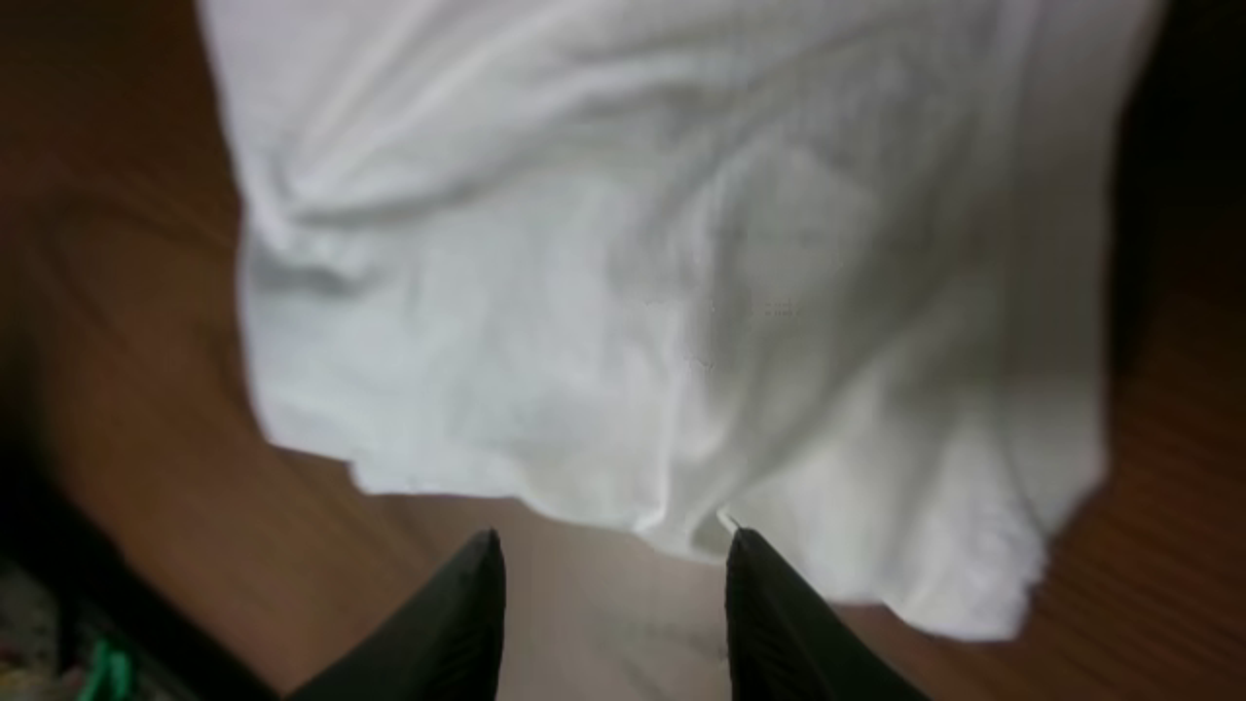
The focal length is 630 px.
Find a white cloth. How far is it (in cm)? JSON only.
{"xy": [672, 273], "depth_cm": 17.4}
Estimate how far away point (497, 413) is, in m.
0.21
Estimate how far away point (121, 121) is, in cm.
24.5
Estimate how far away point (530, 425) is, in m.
0.20
